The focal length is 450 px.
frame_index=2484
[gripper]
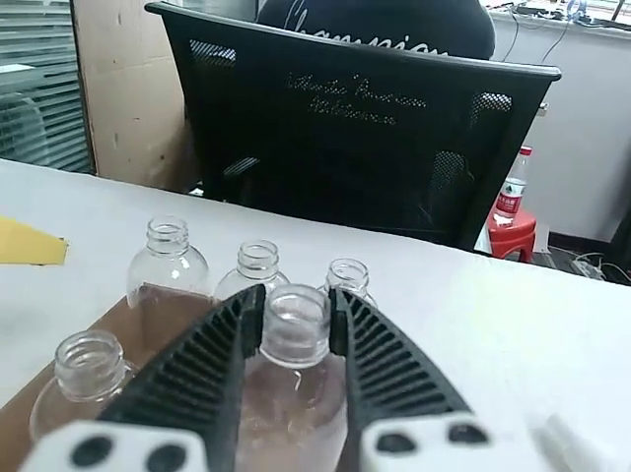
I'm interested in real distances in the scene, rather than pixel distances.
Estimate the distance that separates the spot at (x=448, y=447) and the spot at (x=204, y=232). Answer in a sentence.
The spot at (x=448, y=447) and the spot at (x=204, y=232) sit about 39.5 cm from each other.

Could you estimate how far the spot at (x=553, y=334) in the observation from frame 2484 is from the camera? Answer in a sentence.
The image puts the spot at (x=553, y=334) in the observation from frame 2484 at a depth of 37.3 cm.

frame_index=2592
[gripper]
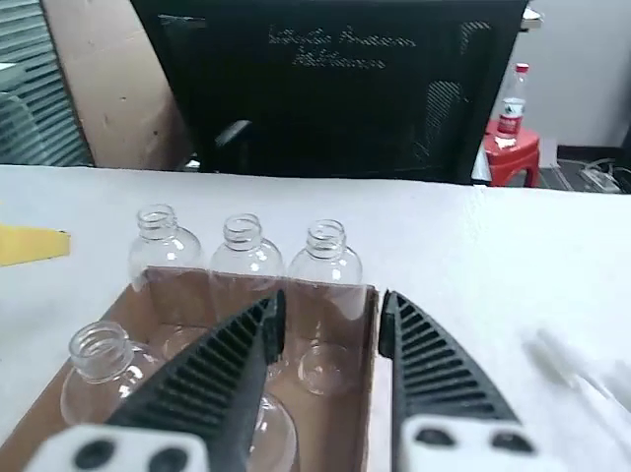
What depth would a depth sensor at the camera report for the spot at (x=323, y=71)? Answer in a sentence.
The camera's distance to the spot at (x=323, y=71) comes out to 57.2 cm.

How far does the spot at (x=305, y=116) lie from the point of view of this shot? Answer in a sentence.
The depth of the spot at (x=305, y=116) is 61.7 cm.

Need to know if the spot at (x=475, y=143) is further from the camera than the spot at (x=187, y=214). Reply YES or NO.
YES

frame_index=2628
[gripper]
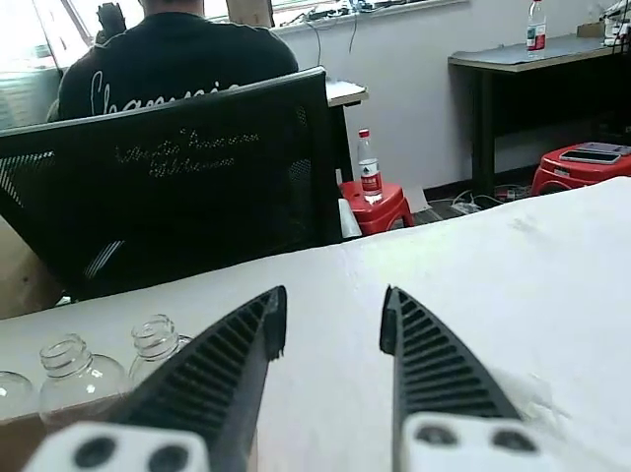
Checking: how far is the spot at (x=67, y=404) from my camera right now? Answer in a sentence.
The spot at (x=67, y=404) lies at roughly 21.1 cm from the camera.

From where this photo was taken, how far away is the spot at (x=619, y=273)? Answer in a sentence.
Along the camera's viewing axis, the spot at (x=619, y=273) is 39.1 cm out.

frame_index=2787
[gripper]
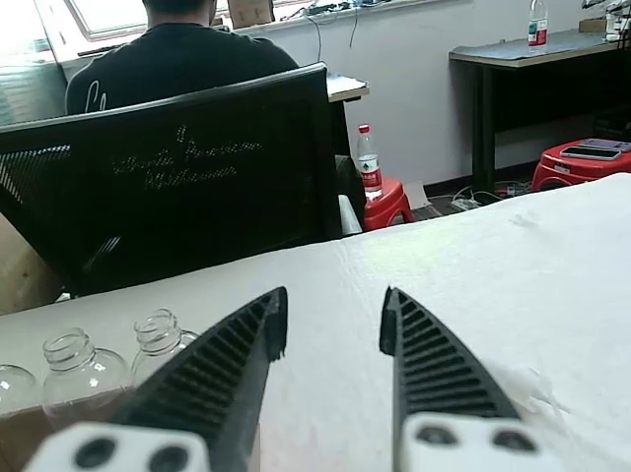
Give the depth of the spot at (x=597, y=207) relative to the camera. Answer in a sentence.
Along the camera's viewing axis, the spot at (x=597, y=207) is 48.8 cm out.

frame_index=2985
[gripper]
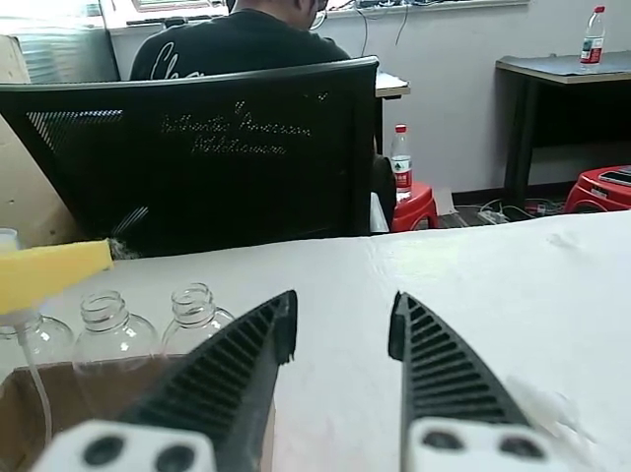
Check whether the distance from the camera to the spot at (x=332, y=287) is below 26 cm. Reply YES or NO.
NO

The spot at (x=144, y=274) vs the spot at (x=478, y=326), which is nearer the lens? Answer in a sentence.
Measured from the camera, the closer of the spot at (x=144, y=274) and the spot at (x=478, y=326) is the spot at (x=478, y=326).

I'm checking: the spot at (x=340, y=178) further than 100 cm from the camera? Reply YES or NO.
NO

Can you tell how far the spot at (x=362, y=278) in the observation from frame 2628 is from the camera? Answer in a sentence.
The camera's distance to the spot at (x=362, y=278) in the observation from frame 2628 comes out to 46.3 cm.

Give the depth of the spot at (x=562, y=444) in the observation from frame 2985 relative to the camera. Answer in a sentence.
The camera sees the spot at (x=562, y=444) in the observation from frame 2985 at a depth of 27.4 cm.

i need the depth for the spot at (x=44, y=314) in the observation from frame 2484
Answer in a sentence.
In camera coordinates, the spot at (x=44, y=314) in the observation from frame 2484 has a depth of 31.4 cm.

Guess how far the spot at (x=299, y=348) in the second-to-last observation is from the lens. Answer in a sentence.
The camera's distance to the spot at (x=299, y=348) in the second-to-last observation comes out to 37.4 cm.

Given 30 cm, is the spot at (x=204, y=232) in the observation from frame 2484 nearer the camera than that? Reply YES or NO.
NO

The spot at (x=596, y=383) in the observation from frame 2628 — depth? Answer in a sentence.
The camera is separated from the spot at (x=596, y=383) in the observation from frame 2628 by 29.6 cm.

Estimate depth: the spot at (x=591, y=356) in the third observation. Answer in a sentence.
From the lens, the spot at (x=591, y=356) in the third observation is about 31.7 cm away.

